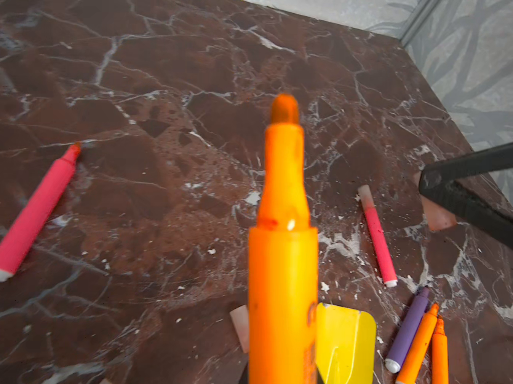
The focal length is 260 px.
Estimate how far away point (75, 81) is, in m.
0.270
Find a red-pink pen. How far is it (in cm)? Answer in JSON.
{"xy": [3, 263], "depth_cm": 17.9}
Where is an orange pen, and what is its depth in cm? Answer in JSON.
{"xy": [283, 236], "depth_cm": 4.9}
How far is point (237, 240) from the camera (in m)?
0.268
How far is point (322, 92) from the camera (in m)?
0.440
